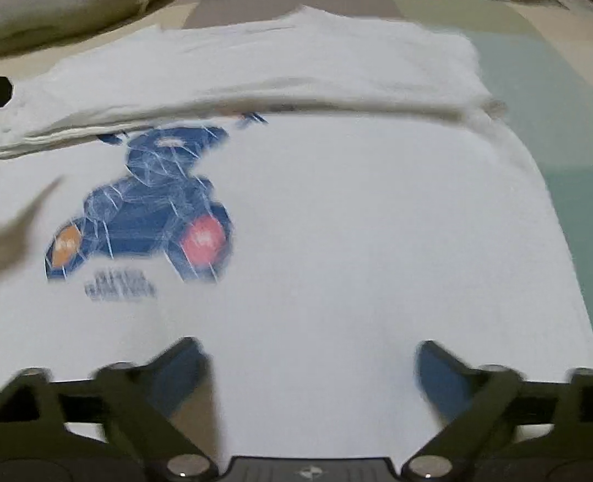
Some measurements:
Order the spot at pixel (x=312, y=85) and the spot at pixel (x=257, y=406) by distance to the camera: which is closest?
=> spot at pixel (x=257, y=406)
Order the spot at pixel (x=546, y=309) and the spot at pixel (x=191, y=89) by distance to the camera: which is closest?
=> spot at pixel (x=546, y=309)
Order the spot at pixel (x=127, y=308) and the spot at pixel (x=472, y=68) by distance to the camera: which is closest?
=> spot at pixel (x=127, y=308)
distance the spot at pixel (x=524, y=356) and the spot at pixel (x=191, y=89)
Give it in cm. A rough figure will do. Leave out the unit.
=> 26
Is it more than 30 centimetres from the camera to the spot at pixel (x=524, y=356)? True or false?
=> false
